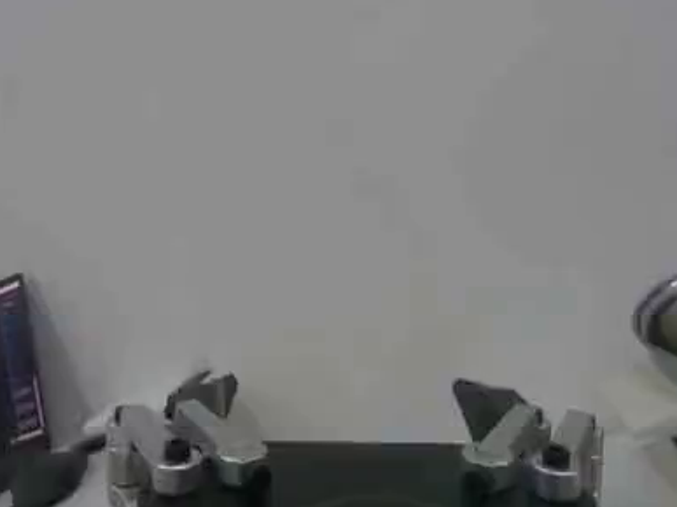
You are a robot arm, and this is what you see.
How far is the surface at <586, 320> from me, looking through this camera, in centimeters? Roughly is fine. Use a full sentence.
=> Measured from the camera, the surface at <586, 320> is 69 cm away.
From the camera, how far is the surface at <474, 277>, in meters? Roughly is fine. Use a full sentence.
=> The distance between the lens and the surface at <474, 277> is 0.71 m.
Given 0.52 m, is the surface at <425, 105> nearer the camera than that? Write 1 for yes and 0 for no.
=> 0
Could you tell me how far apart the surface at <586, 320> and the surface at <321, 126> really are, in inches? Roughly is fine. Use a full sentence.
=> Taking depth into account, the surface at <586, 320> and the surface at <321, 126> are 16 in apart.
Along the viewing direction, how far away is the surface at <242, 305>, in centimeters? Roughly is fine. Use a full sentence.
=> Looking through the camera, the surface at <242, 305> is about 78 cm away.
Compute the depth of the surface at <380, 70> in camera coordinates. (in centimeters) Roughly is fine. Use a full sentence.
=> The surface at <380, 70> appears at a camera distance of 69 cm.
